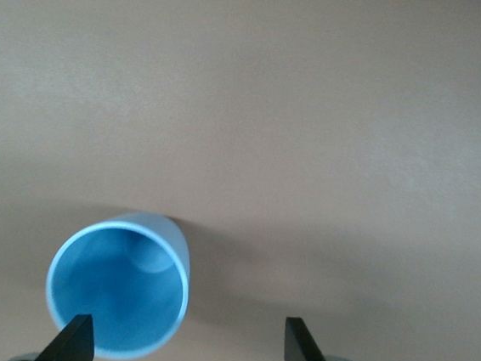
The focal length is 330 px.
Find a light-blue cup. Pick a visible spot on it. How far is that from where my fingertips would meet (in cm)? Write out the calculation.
Where the fingertips would meet: at (192, 324), depth ≈ 16.4 cm
Light-blue cup: at (120, 272), depth ≈ 26.5 cm
Ahead = object depth - fingertip depth = 26.5 - 16.4 = 10.1 cm
Right of the fingertips ≈ -6.5 cm
Down from the fingertips ≈ -0.6 cm
Distance = √(ahead² + right² + down²) = √(10.1² + (-6.5)² + (-0.6)²) = 12.0 cm
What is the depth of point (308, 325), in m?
0.29
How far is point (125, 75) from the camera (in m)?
0.26
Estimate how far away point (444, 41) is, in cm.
26.1
